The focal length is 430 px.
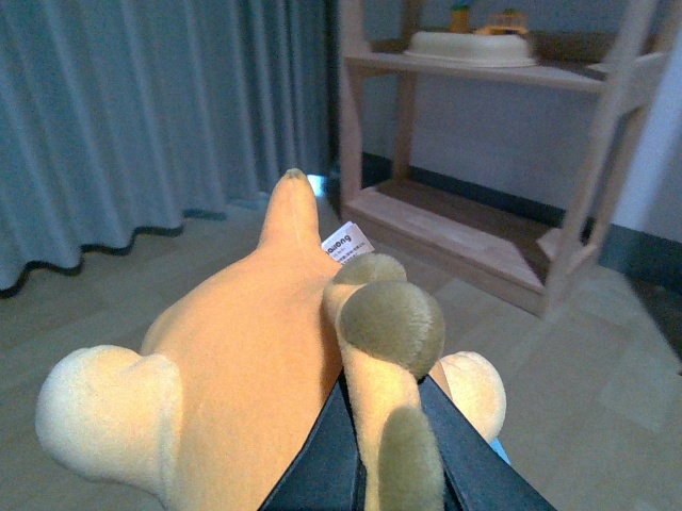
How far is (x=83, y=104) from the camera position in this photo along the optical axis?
3.346ft

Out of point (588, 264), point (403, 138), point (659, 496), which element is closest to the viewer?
point (659, 496)

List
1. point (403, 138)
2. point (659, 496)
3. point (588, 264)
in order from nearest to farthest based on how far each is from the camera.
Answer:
point (659, 496)
point (588, 264)
point (403, 138)

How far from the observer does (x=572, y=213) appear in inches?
34.25

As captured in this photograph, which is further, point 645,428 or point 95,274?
point 95,274

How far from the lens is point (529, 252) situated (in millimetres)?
1029

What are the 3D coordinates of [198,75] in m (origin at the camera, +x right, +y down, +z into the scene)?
(-0.383, -0.494, 1.127)

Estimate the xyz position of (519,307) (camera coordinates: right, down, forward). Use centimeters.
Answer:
(38.7, 10.4, 92.0)

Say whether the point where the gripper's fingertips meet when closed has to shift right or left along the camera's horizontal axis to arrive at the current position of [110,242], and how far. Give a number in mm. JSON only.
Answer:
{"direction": "left", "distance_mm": 650}

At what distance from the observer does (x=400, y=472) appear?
0.063 m

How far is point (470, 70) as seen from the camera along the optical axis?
897 millimetres

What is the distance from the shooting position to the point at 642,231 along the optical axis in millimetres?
1009

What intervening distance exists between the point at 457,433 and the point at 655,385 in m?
0.911

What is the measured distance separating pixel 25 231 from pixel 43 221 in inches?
2.70

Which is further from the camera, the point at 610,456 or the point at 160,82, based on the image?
the point at 160,82

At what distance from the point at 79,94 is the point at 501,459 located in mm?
1223

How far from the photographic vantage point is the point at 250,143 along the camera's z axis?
4.299 ft

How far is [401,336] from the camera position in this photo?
0.076 m

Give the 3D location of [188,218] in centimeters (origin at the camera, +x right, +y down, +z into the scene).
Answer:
(-46.9, -12.4, 129.1)

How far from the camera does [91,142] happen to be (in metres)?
1.064

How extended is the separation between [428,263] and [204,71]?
32.10 inches

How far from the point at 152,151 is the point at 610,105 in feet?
3.471

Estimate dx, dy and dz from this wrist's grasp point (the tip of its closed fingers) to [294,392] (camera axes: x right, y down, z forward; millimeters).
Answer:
(-20, 13, 12)

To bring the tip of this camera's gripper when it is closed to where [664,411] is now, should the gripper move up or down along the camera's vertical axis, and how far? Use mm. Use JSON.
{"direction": "down", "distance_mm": 239}

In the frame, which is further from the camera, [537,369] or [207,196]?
[207,196]

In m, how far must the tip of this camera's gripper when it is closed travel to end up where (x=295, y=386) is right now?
0.027

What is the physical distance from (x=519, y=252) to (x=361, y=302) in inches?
40.99
